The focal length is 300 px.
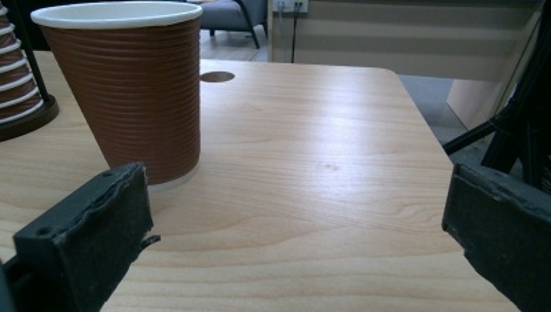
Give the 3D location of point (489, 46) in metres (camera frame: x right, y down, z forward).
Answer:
(1.004, -0.516, 1.401)

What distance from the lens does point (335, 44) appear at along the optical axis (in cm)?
151.3

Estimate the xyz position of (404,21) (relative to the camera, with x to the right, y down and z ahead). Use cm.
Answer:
(61.0, -63.7, 140.9)

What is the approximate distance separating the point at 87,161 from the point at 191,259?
0.138m

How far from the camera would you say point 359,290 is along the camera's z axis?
0.143 m

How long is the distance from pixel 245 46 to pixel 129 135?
3556 mm

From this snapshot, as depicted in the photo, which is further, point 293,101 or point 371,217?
point 293,101

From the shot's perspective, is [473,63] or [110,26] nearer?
[110,26]

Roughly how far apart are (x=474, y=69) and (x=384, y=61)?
1.424 feet

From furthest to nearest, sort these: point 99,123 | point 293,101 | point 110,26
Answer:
1. point 293,101
2. point 99,123
3. point 110,26

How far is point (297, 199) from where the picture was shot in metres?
0.198

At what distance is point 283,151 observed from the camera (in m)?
0.248

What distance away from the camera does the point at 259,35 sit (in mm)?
3605

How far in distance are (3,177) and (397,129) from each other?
32.5cm

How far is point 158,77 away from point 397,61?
156.9cm

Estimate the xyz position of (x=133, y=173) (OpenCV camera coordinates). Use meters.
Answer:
(-0.039, 0.005, 0.081)

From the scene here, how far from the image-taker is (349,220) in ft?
0.599

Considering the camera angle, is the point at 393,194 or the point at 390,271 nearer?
the point at 390,271

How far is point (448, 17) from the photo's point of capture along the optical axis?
1.370 meters

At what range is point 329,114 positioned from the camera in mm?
311

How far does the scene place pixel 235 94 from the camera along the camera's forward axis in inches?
14.10

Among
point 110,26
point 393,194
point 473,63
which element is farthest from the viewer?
point 473,63
